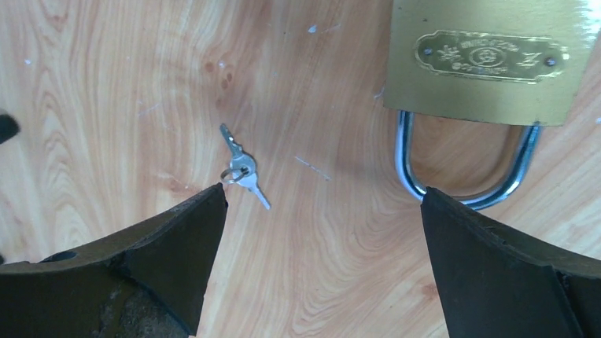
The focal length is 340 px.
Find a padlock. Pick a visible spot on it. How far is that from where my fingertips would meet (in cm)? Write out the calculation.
Where the fingertips would meet: at (323, 192), depth ≈ 14.9 cm
Padlock: at (495, 31), depth ≈ 11.2 cm
Ahead = object depth − fingertip depth = 11.2 − 14.9 = -3.7 cm
Right of the fingertips ≈ 5.7 cm
Down from the fingertips ≈ -5.8 cm
Straight-line distance = √(ahead² + right² + down²) = √((-3.7)² + 5.7² + (-5.8)²) = 8.9 cm
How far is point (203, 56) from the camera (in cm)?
16.8
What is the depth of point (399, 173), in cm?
15.7
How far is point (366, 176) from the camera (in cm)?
17.6
